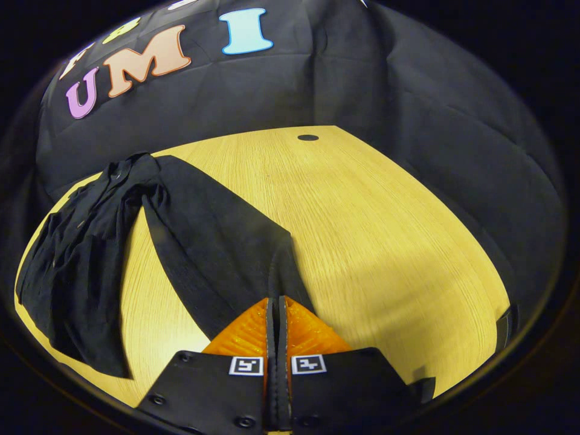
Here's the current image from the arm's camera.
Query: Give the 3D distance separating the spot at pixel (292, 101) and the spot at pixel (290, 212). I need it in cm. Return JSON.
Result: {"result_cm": 53.7}
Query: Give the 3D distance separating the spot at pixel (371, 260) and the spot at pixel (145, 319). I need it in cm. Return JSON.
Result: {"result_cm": 23.0}
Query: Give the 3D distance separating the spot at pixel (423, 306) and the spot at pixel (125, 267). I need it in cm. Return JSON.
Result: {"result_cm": 32.8}
